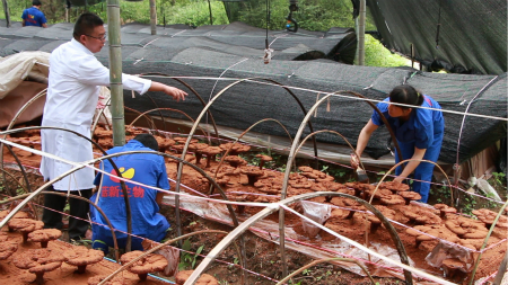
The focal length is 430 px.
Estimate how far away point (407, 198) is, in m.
3.488
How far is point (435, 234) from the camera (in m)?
2.869
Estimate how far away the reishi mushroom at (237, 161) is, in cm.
436.9
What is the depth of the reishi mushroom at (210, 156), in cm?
449.6
